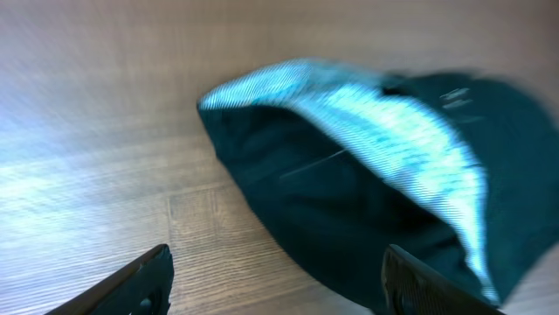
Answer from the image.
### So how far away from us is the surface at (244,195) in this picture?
Approx. 24.8 centimetres

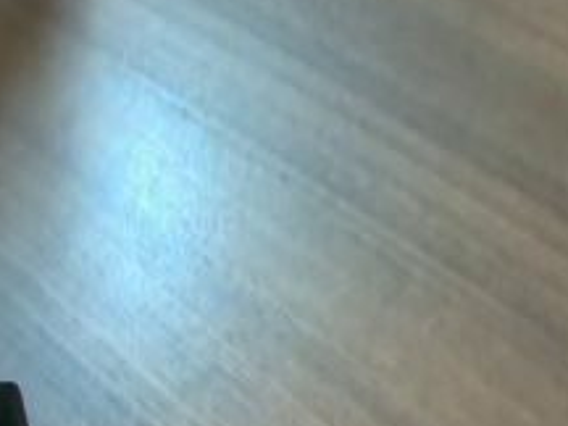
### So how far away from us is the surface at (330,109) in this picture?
Approx. 36.2 centimetres

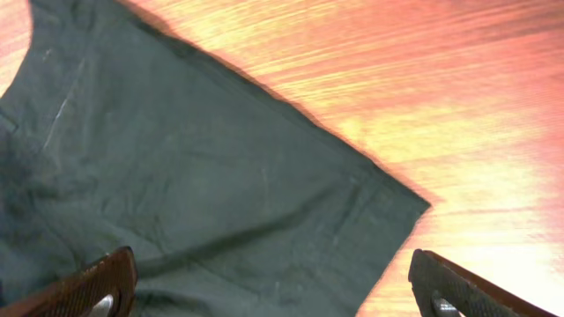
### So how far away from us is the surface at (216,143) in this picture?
Approx. 30.7 centimetres

